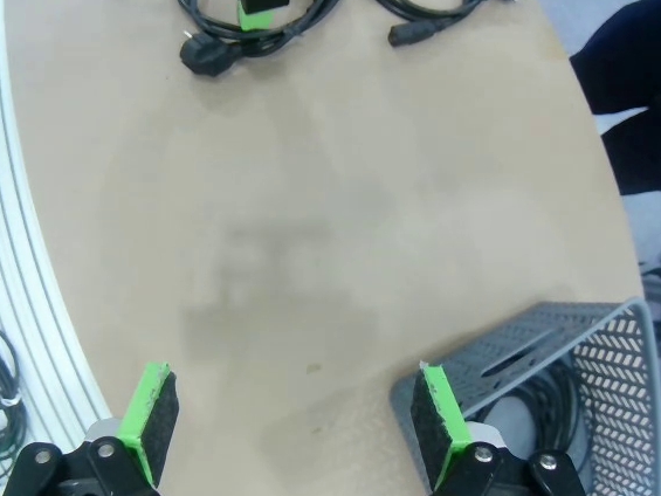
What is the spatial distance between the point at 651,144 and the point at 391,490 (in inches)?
28.31

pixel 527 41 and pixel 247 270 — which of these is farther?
pixel 527 41

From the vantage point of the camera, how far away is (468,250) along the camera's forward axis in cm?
38.8

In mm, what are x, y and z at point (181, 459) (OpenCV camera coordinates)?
(-136, 192, 339)

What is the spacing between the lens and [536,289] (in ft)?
1.316

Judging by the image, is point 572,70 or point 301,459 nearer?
point 301,459

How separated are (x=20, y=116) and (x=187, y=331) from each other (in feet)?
0.886

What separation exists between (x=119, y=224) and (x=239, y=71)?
0.564 feet

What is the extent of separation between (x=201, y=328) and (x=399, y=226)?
0.195 meters

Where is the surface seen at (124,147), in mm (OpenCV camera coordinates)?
(-182, -89, 339)

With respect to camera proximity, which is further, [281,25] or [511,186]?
[511,186]

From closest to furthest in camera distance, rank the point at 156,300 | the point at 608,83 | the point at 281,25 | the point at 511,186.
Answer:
the point at 156,300 < the point at 281,25 < the point at 511,186 < the point at 608,83

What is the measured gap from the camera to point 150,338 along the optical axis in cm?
33.9

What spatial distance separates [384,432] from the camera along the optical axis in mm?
370

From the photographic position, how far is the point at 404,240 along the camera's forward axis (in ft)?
1.240

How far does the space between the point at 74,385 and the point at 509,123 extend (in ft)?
1.951

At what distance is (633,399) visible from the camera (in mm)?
318

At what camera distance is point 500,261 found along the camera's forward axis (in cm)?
39.4

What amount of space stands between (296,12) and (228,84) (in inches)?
3.98

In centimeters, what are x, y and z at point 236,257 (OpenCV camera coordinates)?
(-7.9, 0.8, 35.4)

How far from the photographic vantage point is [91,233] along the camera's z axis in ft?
1.091

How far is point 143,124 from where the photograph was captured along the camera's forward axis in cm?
34.3

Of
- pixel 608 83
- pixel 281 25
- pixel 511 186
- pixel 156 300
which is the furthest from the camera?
pixel 608 83
